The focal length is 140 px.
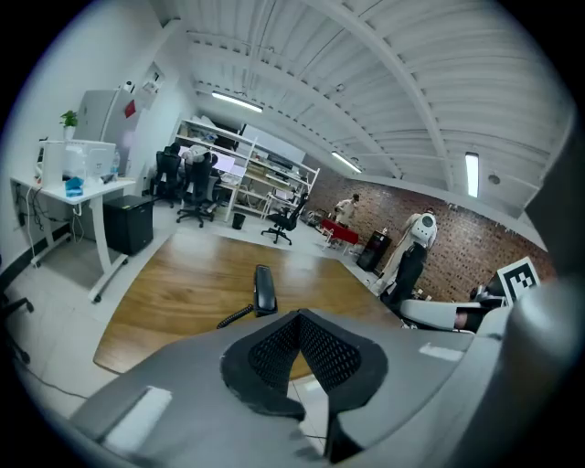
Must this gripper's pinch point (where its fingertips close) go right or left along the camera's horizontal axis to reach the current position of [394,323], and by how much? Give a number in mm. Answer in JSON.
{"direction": "right", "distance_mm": 430}

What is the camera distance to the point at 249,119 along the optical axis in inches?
114.53

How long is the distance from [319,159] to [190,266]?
4.78 meters

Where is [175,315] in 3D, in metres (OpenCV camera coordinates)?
(-0.244, 0.167, 0.209)

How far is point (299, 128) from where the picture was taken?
3123mm

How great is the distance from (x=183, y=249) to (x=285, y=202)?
3127 millimetres

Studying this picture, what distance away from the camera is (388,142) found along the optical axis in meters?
2.10

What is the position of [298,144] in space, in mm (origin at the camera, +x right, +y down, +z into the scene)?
(145, -2707, 3662)

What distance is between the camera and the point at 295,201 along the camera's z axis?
3.80 metres

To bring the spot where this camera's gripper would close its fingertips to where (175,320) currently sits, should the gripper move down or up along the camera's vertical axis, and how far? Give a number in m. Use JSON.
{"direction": "down", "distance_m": 0.119}

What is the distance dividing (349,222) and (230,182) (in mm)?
3007

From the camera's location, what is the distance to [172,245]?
381 mm

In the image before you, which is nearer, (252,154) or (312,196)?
(252,154)

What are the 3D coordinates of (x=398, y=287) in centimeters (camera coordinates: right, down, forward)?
(110.5, 54.7, 118.5)

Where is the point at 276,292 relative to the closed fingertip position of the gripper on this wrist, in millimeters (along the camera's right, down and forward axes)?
(-62, 130, 306)

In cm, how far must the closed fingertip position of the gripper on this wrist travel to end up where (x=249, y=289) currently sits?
32.5

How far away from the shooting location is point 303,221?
556.7 cm

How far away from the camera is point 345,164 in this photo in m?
4.34

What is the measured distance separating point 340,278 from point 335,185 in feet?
17.00

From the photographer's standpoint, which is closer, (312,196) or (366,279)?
(366,279)

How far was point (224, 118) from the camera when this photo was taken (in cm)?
303.2

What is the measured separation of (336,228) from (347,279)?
2.34 m

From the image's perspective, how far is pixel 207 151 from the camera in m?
1.53

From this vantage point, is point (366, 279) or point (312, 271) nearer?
point (312, 271)

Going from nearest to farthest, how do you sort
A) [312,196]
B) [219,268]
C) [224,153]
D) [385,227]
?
[219,268] < [224,153] < [385,227] < [312,196]

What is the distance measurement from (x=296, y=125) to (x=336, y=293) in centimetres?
404.5

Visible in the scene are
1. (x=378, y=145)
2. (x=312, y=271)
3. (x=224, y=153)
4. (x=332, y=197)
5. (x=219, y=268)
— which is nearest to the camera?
(x=219, y=268)
